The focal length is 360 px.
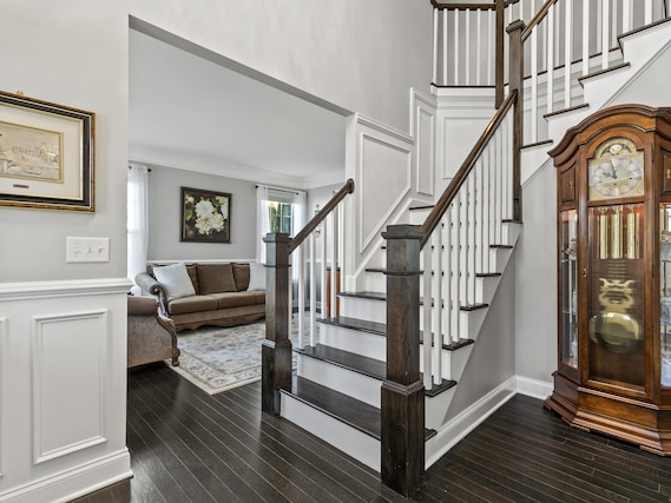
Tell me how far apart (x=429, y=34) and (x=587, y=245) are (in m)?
2.66

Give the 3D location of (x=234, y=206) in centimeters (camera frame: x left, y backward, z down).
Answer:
(183, -650, -81)

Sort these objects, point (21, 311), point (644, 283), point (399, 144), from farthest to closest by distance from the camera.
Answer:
point (399, 144) → point (644, 283) → point (21, 311)

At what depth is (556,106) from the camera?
3145 millimetres

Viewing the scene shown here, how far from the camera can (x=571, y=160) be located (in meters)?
2.31

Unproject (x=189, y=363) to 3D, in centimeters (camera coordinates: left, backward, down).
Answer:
(144, -353, 110)

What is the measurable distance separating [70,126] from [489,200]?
2438mm

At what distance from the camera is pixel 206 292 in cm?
548

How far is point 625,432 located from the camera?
2.03 metres

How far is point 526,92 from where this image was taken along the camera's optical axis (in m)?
3.24

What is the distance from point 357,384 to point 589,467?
4.01ft

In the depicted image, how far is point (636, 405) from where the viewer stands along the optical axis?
79.7 inches

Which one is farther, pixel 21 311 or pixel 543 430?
pixel 543 430

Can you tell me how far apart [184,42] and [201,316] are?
3683mm

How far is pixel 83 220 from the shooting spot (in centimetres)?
164

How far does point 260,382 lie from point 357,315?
1.04m

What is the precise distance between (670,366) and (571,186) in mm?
1156

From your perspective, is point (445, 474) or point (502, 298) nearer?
point (445, 474)

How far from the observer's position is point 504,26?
337 centimetres

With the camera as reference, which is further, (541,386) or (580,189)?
(541,386)

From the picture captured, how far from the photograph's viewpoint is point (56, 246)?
1.58m

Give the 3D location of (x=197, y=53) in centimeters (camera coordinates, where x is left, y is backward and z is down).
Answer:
(79, -206, -114)

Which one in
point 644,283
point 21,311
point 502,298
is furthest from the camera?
point 502,298
